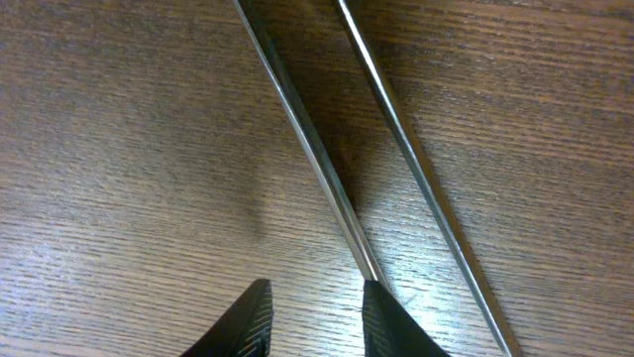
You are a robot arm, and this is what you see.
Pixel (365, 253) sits 11.4 cm from the camera.
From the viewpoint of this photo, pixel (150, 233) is 11.8 cm away.
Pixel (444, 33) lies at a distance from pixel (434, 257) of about 7.3 cm.
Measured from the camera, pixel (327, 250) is 11.5 cm away.
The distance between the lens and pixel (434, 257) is 11.3 cm.
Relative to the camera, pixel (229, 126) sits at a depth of 10.4 cm.
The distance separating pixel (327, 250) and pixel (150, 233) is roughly 6.5 cm.
